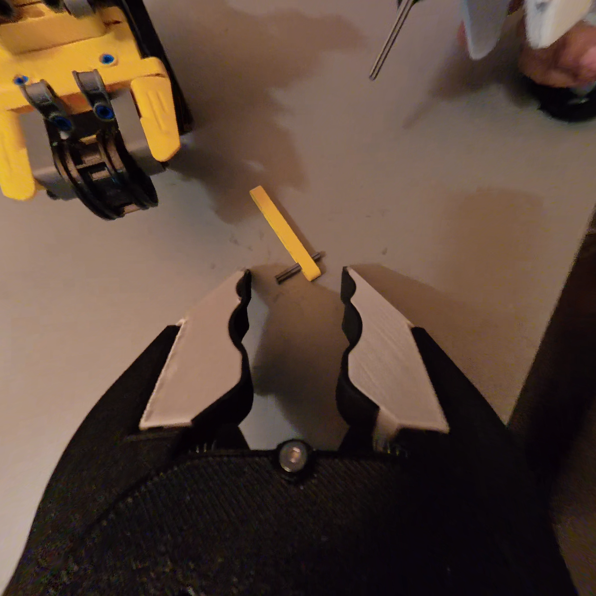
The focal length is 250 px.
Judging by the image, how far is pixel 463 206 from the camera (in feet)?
0.534

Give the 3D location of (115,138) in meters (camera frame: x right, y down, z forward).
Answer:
(-0.066, -0.058, 0.091)

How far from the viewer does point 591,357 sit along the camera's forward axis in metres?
0.140

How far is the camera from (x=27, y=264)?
0.157 m

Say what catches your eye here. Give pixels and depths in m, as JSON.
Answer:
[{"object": "grey table", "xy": [435, 200], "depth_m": 0.164}, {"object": "yellow beam", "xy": [283, 230], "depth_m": 0.158}, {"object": "short dark axle", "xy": [287, 274], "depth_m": 0.152}, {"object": "thin grey rod", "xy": [388, 40], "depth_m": 0.119}]

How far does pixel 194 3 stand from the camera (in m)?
0.204

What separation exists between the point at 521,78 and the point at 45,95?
11.23 inches

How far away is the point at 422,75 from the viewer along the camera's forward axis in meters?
0.187

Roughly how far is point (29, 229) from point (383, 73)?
0.270 meters

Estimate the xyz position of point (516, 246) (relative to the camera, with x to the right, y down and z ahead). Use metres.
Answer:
(0.136, -0.032, 0.156)

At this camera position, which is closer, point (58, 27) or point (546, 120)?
point (58, 27)

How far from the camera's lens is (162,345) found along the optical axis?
0.276ft

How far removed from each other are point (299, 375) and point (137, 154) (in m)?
0.124

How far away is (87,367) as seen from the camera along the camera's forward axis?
0.472ft

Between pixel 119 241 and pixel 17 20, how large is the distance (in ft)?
0.314

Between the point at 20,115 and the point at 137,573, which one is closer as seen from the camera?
the point at 137,573

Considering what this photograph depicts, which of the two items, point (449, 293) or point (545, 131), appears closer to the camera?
point (449, 293)

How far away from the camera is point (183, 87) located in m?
0.186
